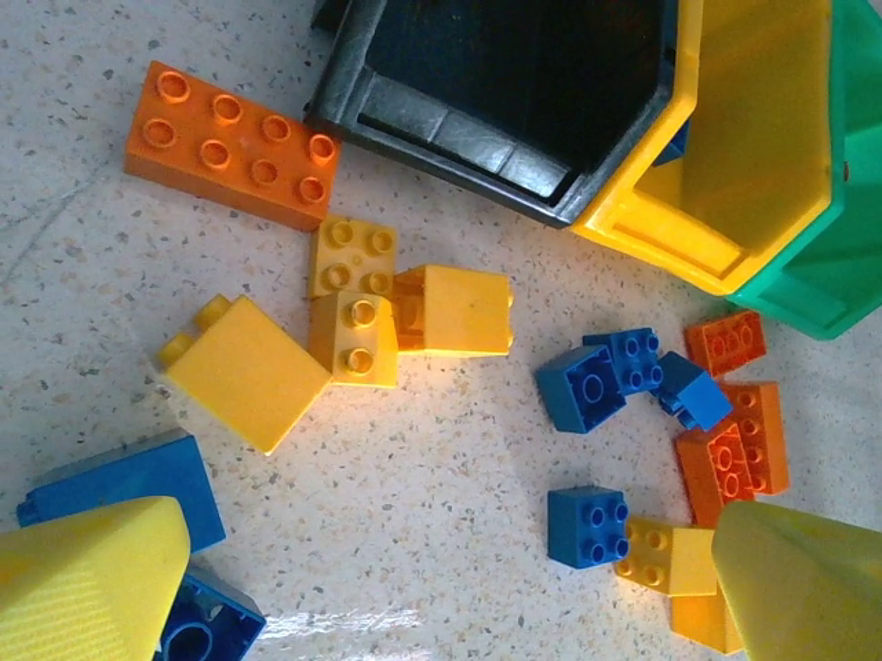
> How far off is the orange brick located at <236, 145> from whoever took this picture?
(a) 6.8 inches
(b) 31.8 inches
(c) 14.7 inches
a
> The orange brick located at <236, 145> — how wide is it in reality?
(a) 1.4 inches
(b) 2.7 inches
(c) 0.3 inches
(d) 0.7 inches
a
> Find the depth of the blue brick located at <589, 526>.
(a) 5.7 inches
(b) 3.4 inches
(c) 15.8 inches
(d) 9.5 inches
d
